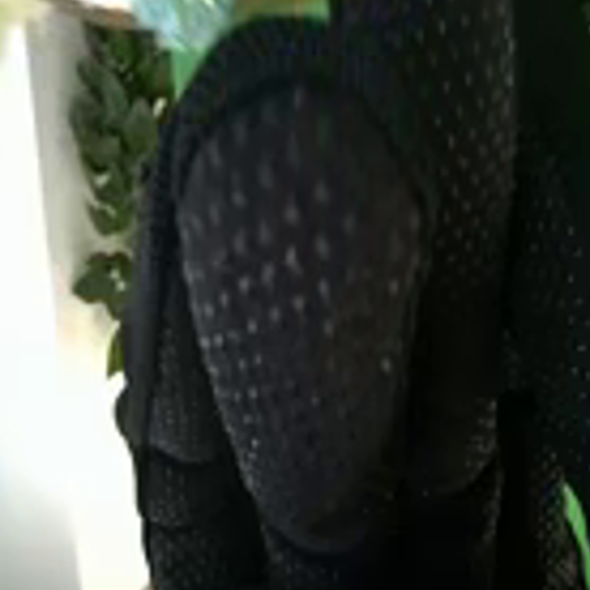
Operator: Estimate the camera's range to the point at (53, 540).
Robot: 3.023 m
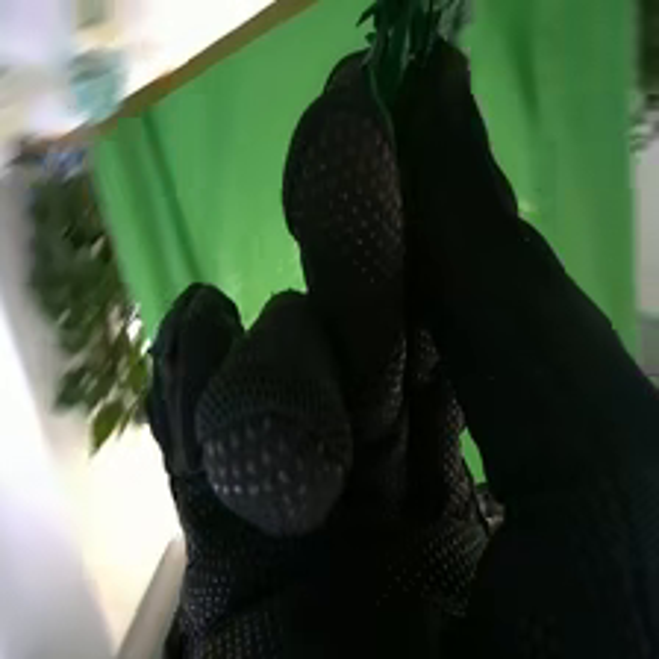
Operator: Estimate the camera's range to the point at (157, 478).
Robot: 3.462 m
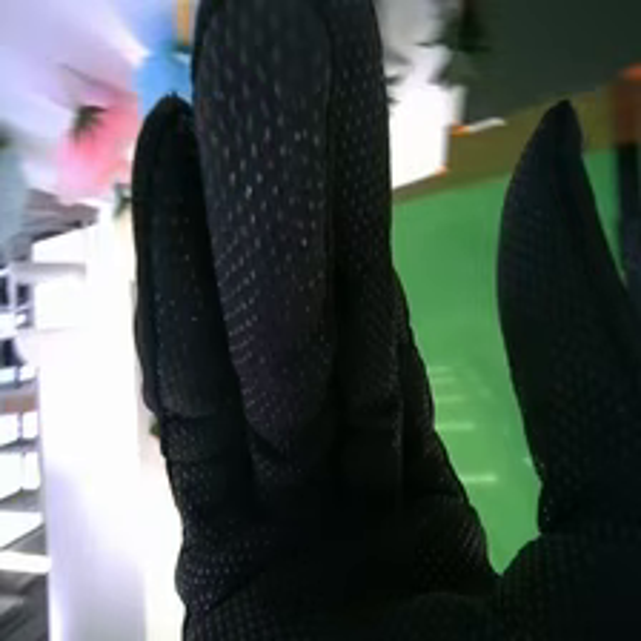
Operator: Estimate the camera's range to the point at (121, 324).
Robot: 2.760 m
